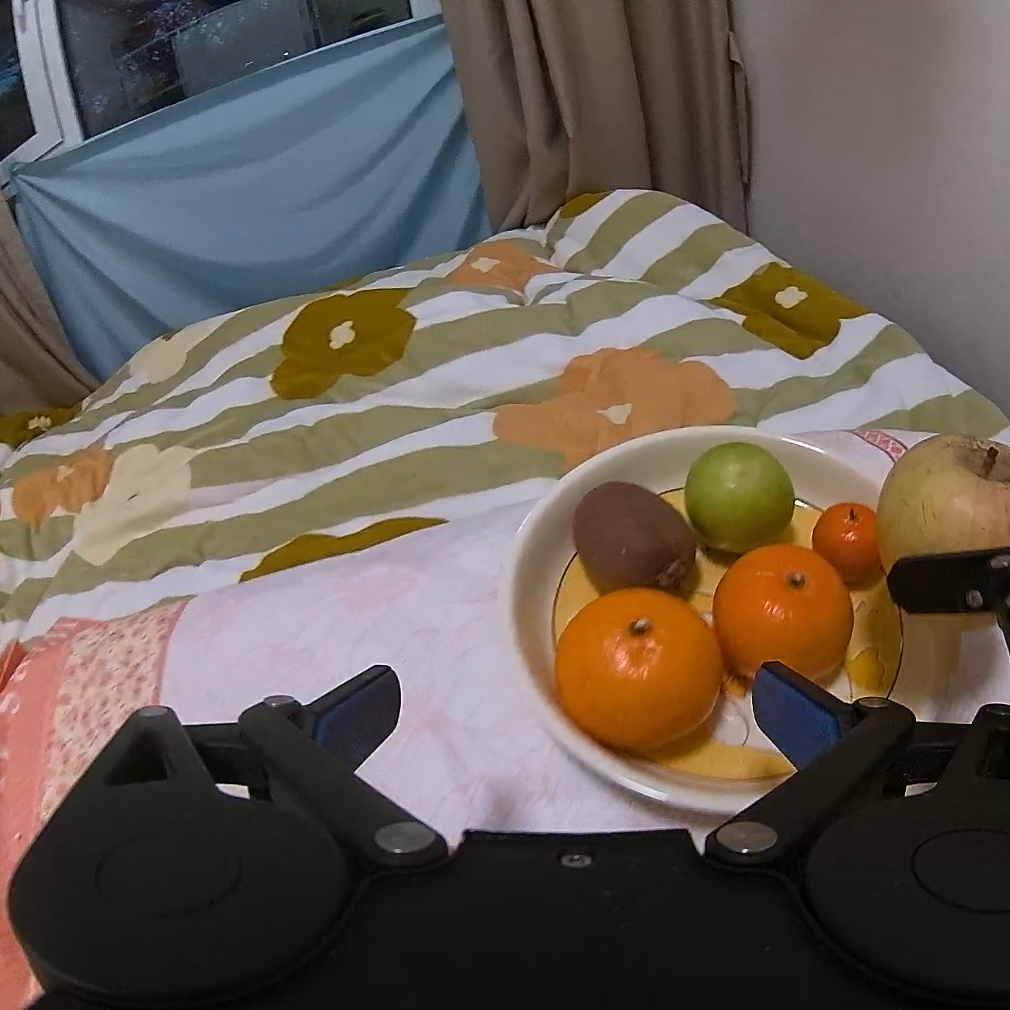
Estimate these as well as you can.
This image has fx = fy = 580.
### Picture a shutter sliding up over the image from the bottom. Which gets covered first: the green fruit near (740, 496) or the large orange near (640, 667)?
the large orange

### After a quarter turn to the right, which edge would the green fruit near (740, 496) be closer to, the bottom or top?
bottom

